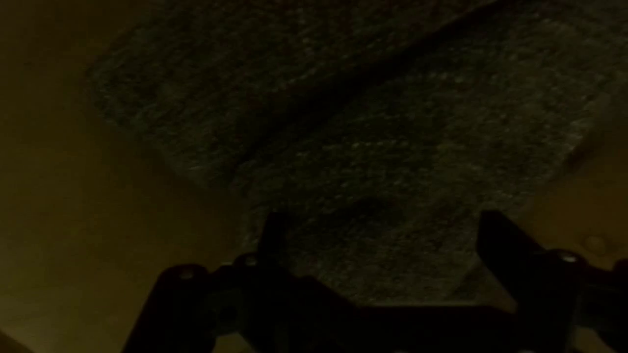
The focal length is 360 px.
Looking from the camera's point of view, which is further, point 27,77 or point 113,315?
point 113,315

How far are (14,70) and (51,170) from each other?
3.25 inches

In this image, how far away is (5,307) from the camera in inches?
13.52

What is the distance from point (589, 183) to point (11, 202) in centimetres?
50.3

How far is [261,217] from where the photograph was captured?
0.164 meters

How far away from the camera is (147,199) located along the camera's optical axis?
1.078 feet

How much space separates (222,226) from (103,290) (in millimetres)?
135

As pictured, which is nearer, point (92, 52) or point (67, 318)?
point (92, 52)

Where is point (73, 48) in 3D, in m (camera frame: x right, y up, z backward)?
(-0.193, 0.104, -0.287)

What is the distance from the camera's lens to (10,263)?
12.92 inches

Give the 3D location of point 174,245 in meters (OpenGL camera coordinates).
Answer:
(-0.136, -0.065, -0.347)

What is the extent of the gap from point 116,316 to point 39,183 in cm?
14.7

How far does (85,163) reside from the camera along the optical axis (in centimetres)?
31.2

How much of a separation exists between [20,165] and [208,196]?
15.5 cm

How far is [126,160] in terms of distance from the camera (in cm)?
31.6

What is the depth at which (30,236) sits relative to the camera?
1.060 ft

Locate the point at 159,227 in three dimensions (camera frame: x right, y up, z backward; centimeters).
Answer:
(-14.7, -4.6, -33.8)

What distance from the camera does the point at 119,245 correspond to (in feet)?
1.114

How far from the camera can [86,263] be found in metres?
0.339

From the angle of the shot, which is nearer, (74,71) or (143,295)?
(74,71)

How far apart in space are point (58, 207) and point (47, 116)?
0.080 meters
